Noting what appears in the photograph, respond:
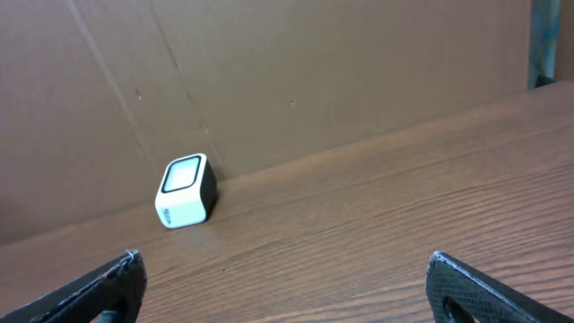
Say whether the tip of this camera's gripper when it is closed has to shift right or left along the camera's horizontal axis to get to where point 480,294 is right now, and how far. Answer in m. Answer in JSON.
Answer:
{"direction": "right", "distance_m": 0.047}

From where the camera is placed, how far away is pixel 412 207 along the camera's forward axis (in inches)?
15.32

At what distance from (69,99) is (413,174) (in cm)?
68.1

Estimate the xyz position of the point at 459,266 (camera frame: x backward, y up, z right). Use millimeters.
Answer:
(-79, -29, 48)

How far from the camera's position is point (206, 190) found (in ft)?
1.773

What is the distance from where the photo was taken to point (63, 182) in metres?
0.672

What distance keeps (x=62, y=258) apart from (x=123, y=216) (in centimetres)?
13.3

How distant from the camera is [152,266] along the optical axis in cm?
44.9

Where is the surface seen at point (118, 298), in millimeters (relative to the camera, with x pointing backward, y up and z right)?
(-81, -39, -47)

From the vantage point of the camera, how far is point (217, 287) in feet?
1.200

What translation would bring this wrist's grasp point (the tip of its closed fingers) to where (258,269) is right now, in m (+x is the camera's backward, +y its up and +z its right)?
(-0.278, -0.106, -0.033)

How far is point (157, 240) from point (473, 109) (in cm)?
66.6

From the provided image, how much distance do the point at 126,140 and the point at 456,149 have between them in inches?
25.65

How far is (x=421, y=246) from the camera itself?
0.326 metres

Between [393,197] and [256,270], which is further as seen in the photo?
[393,197]

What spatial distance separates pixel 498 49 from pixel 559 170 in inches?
12.10

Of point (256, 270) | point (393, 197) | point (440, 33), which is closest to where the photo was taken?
point (256, 270)

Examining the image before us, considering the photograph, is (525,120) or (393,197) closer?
(393,197)

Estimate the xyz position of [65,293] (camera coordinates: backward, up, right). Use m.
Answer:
(-0.066, -0.030, -0.050)

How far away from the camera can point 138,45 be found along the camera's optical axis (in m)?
0.558

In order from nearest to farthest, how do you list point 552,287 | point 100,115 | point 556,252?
point 552,287, point 556,252, point 100,115

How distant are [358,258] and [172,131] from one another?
1.541 feet

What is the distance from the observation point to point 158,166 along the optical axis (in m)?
0.656

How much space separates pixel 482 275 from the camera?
74mm

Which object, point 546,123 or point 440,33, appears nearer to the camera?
point 546,123

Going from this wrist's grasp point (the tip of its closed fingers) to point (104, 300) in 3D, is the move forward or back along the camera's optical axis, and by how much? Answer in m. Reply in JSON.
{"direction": "back", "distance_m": 0.020}

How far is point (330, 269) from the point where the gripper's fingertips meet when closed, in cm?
26.5
